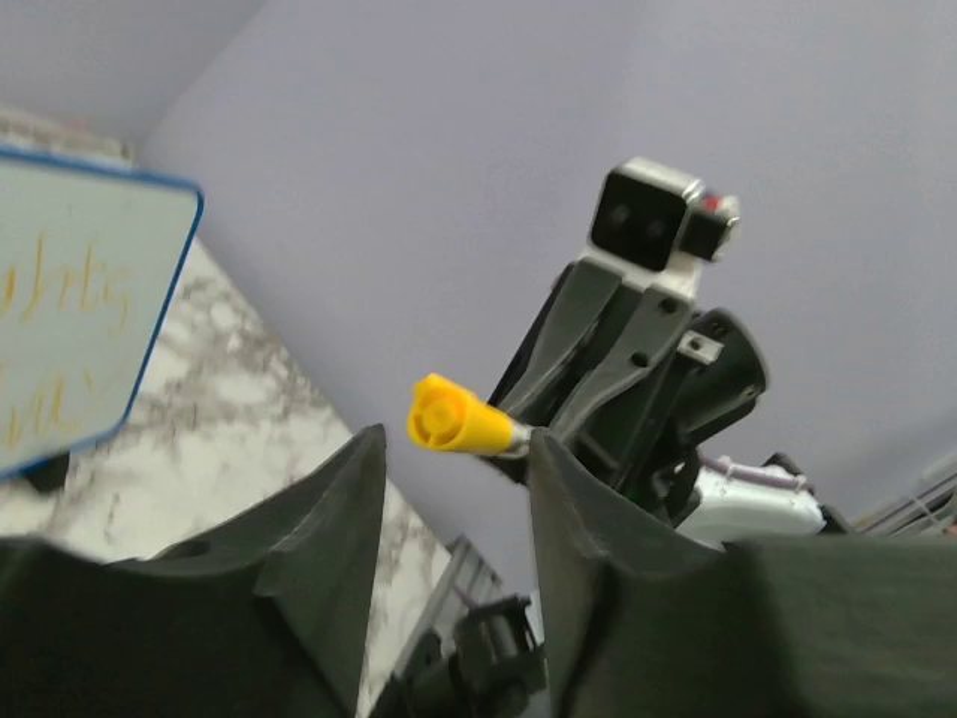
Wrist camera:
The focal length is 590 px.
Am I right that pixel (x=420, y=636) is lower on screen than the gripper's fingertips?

Yes.

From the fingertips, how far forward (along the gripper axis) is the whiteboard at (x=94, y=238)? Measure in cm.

About 19.5cm, forward only.

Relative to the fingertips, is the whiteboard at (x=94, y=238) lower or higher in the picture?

In the picture, the whiteboard at (x=94, y=238) appears higher than the fingertips.

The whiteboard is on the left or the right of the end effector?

Left!

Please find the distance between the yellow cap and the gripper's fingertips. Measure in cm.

I estimate 4.7cm.

